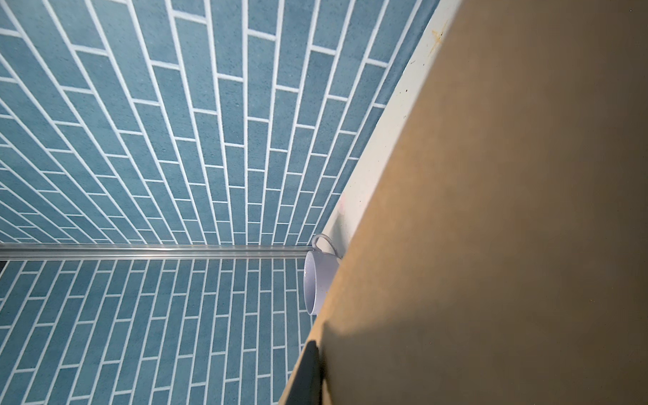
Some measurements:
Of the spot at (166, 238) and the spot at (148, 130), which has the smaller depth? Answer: the spot at (148, 130)
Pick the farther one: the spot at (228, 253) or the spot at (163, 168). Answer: the spot at (228, 253)
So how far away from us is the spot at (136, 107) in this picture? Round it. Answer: 15 inches
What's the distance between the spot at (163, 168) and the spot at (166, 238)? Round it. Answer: 13 inches
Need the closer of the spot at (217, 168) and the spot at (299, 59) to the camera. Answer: the spot at (299, 59)
